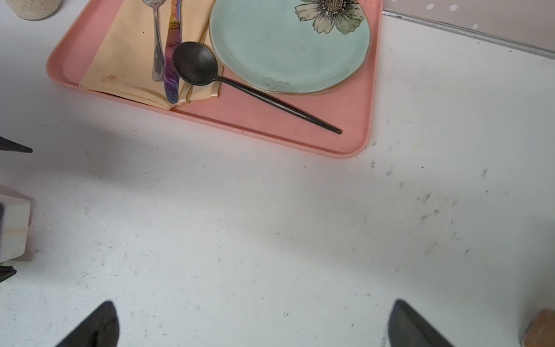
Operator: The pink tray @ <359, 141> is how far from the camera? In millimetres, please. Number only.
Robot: 332
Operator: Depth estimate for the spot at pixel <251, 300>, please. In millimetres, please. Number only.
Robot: 268
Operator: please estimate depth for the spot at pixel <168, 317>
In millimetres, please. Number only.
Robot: 256
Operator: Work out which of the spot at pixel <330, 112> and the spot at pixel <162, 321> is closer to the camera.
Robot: spot at pixel <162, 321>
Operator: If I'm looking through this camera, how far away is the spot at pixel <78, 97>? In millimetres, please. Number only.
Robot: 323
